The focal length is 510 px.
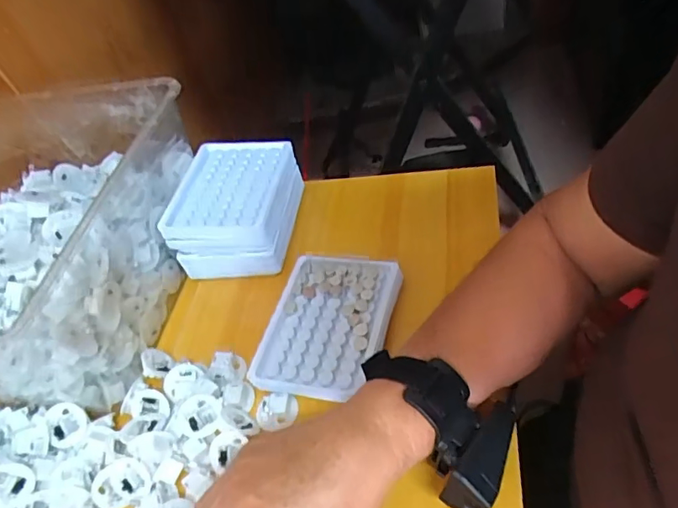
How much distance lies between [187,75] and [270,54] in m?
0.208

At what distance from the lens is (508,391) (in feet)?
1.110

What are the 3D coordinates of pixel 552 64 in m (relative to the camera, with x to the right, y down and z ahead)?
(0.663, -0.587, 1.545)

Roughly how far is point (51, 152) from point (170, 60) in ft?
2.226

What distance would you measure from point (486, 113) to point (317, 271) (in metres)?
1.206

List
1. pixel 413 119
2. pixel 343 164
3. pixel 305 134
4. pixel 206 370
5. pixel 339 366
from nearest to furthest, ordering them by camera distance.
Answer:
pixel 339 366
pixel 206 370
pixel 413 119
pixel 343 164
pixel 305 134

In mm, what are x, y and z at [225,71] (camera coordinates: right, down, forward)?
(-267, -437, 1286)

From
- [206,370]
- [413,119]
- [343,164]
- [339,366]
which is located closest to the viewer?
[339,366]

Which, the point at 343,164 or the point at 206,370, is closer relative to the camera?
the point at 206,370

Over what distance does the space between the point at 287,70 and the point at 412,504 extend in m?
1.165

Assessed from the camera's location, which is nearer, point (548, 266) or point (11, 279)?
point (548, 266)

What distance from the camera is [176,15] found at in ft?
3.383

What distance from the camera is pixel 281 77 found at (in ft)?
4.374

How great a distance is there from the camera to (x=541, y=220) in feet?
1.152

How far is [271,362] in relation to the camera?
419 mm

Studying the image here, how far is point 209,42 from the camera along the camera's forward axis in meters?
1.145

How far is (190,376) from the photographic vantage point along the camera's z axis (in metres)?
0.436

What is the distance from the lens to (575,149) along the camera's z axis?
4.459 feet

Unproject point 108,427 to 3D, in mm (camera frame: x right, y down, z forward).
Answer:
(-178, 137, 418)

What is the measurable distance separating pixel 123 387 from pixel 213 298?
123 millimetres

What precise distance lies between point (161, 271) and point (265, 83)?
0.959 metres

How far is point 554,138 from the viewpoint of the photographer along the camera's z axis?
4.477 feet

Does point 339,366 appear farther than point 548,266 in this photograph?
Yes
